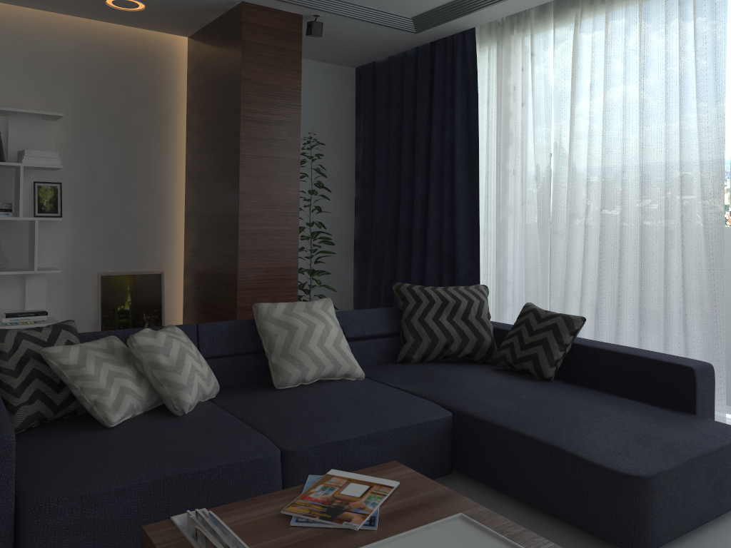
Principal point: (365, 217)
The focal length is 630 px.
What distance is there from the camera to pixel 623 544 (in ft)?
6.86

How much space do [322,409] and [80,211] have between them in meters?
2.93

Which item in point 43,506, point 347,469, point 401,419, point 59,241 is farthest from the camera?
point 59,241

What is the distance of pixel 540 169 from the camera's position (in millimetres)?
4254

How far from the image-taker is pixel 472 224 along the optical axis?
15.4 feet

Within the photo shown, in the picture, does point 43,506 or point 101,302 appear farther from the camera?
point 101,302

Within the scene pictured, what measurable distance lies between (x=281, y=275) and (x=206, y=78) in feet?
5.18

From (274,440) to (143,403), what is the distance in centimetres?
57

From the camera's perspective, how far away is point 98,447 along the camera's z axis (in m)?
2.14

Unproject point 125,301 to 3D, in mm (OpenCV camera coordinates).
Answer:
(-1841, 642, 4833)

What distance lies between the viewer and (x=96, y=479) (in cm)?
193

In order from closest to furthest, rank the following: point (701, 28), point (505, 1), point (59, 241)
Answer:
point (701, 28) → point (505, 1) → point (59, 241)

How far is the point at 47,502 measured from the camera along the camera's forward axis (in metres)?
1.81

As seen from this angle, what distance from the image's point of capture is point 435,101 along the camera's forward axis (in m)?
4.98

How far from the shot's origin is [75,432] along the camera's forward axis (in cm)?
230

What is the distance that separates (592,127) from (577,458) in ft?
7.56

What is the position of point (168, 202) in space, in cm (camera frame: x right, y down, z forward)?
(-157, -12, 505)

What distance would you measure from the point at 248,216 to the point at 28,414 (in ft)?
6.77

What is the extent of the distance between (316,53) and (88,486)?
4194mm

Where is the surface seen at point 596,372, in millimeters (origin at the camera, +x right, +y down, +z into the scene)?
(1148, 767, 3133)

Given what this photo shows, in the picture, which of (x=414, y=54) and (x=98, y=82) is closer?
(x=98, y=82)

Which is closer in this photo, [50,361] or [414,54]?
[50,361]

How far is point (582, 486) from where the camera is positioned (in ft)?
7.26
